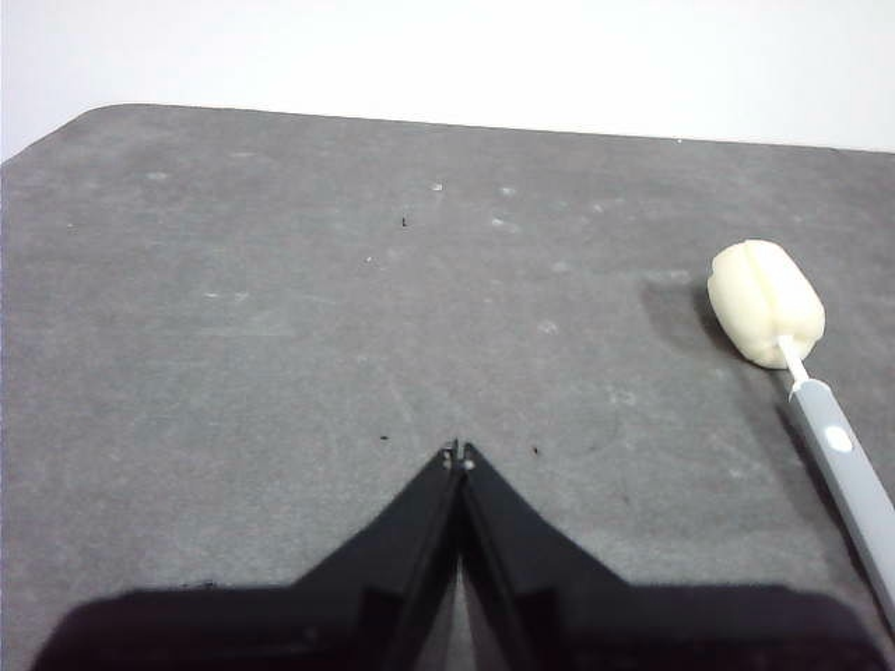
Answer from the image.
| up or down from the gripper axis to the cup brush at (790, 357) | down |
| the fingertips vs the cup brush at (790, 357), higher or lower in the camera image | lower |
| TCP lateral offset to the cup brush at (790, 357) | 18 cm right |
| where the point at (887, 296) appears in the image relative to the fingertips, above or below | above |
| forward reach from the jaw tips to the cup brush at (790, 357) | 20 cm |
